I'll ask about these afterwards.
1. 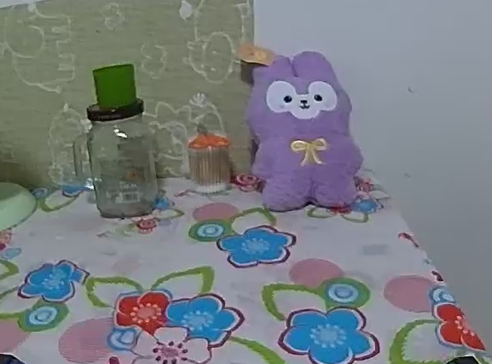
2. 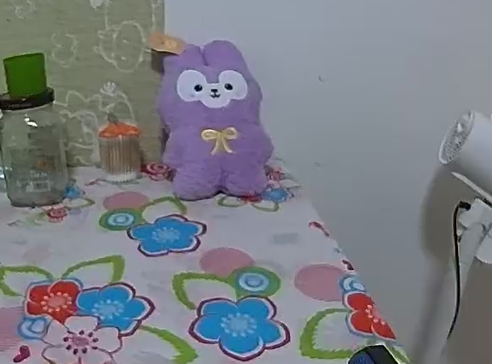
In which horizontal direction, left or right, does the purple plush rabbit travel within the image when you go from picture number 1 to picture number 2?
Left.
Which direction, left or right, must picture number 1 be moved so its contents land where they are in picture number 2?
Left.
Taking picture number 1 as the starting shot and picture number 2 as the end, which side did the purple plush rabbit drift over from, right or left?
Right.
